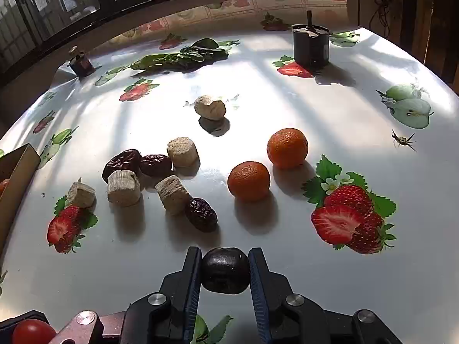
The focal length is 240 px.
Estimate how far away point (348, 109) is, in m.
0.234
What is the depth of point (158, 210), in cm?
19.7
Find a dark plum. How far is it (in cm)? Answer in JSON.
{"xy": [226, 270], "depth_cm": 10.8}
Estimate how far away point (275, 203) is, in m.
0.179
